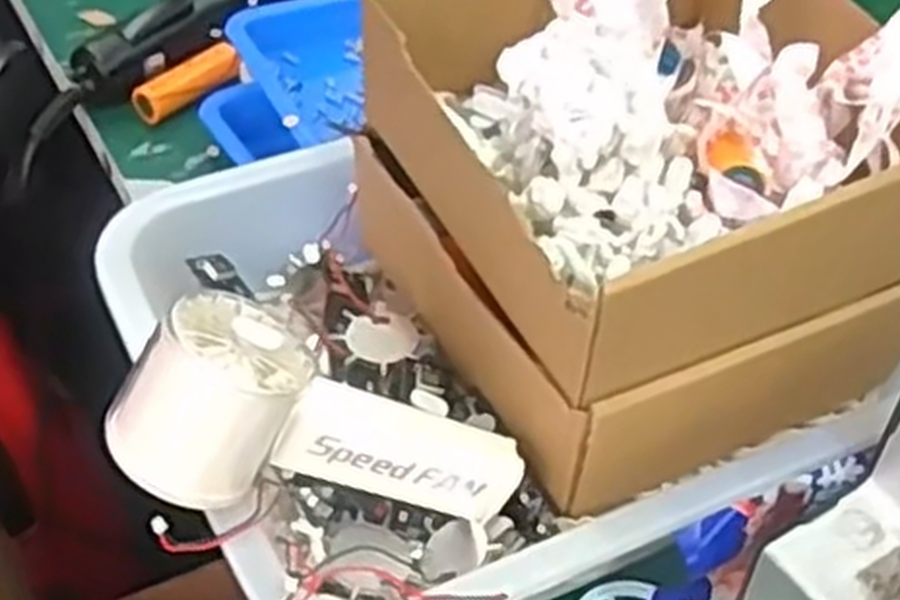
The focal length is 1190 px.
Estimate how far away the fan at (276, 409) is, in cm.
46.0
